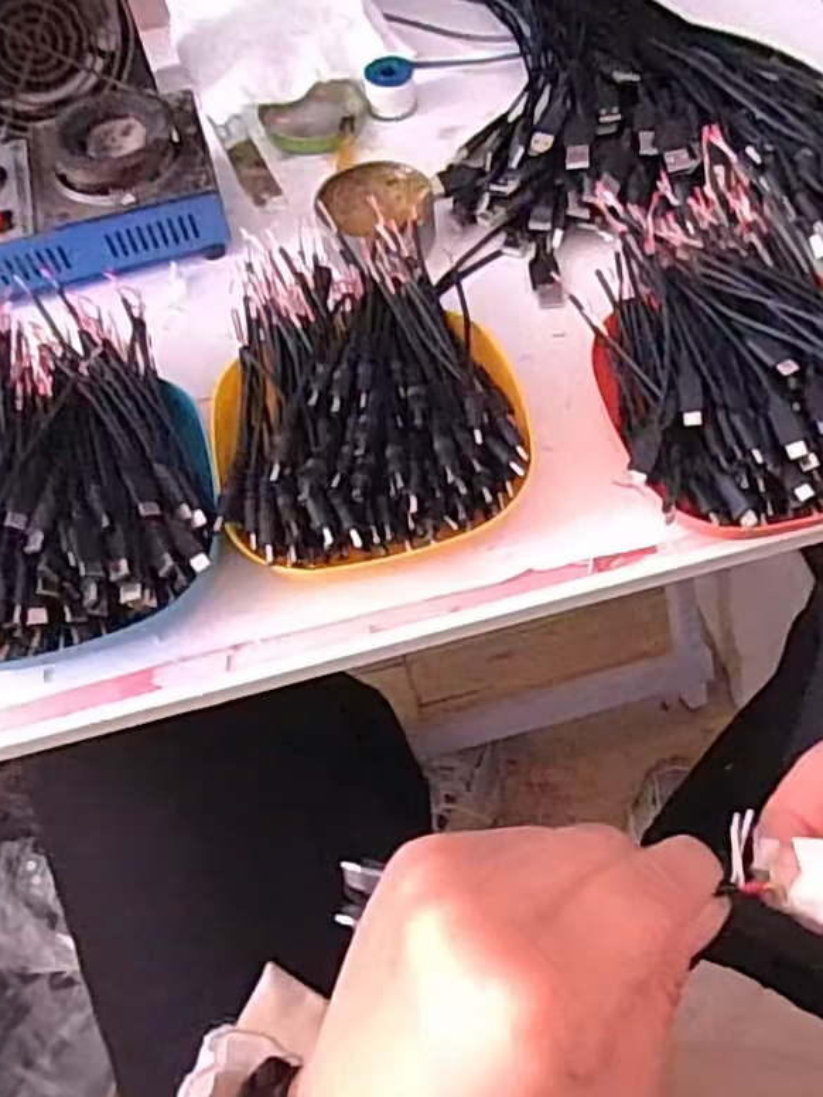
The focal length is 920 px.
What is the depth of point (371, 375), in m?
0.396
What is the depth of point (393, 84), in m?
0.556
